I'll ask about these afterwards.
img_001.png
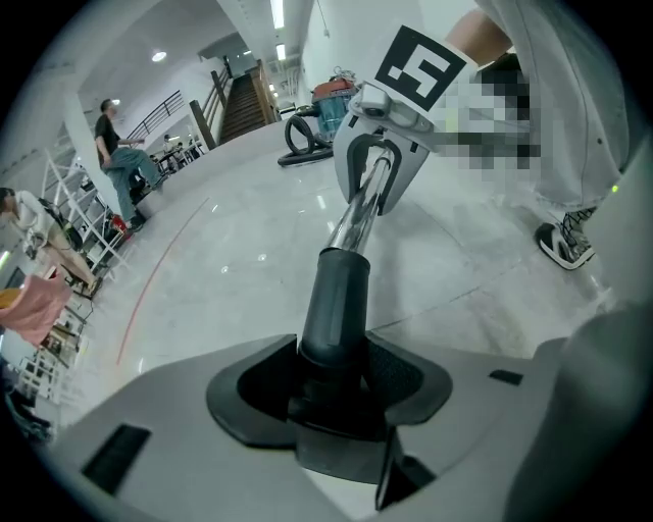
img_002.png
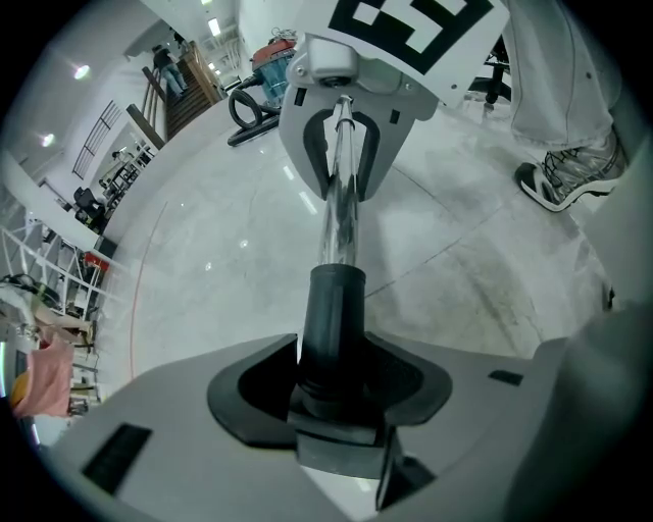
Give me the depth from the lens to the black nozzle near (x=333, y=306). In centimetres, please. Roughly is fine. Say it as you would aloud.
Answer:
eleven centimetres
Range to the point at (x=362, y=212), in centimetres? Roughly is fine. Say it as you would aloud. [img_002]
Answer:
twenty-one centimetres
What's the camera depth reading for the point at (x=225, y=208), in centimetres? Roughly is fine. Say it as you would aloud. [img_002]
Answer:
thirty-two centimetres
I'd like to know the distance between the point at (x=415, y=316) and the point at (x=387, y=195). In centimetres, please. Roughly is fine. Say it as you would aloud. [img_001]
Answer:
fifteen centimetres
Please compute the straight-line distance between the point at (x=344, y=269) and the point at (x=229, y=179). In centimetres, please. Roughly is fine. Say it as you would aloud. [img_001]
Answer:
one hundred twenty-five centimetres
